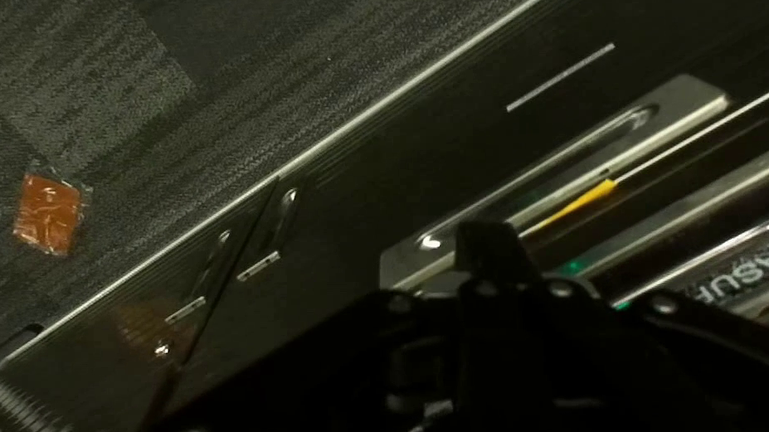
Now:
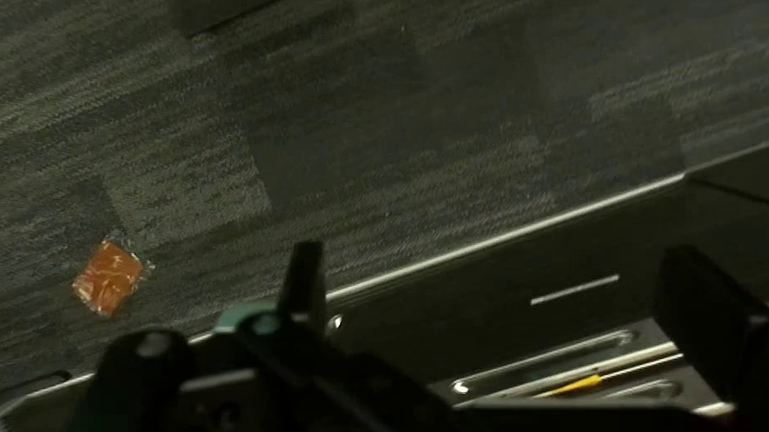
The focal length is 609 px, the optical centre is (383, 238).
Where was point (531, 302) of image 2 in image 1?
[507, 109]
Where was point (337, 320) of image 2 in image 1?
[292, 194]
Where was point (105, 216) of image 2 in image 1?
[17, 148]
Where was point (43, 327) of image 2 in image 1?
[4, 284]
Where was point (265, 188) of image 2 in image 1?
[180, 66]
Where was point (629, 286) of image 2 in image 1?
[632, 48]
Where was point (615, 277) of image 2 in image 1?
[610, 46]
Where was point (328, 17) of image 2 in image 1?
out of view
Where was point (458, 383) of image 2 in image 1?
[427, 237]
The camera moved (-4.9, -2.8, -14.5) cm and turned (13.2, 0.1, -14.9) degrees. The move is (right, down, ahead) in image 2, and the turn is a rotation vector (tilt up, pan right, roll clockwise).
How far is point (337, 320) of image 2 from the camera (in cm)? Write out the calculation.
In image 1: (292, 194)
Lens distortion: small
With the camera's turn undone = (292, 194) rotated by (-13.2, -0.1, 14.9) degrees = (287, 311)
Disparity in x = 287 - 337 = -50 px
Pixels from centre = 287 - 383 = -96 px
Depth = (focal length * move right - pixels from centre * move ahead) / disparity = (609 * (-4.9) - (-96) * (-14.5)) / (-50) = (-2984.1 - 1392) / (-50) = -4376.1 / (-50) = 87.5 cm
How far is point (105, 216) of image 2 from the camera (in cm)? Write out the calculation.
In image 1: (17, 148)
Lens distortion: small
With the camera's turn undone = (17, 148) rotated by (-13.2, -0.1, 14.9) degrees = (41, 198)
Disparity in x = 41 - 105 = -64 px
Pixels from centre = 41 - 383 = -342 px
Depth = (focal length * move right - pixels from centre * move ahead) / disparity = (609 * (-4.9) - (-342) * (-14.5)) / (-64) = (-2984.1 - 4959) / (-64) = -7943.1 / (-64) = 124.1 cm
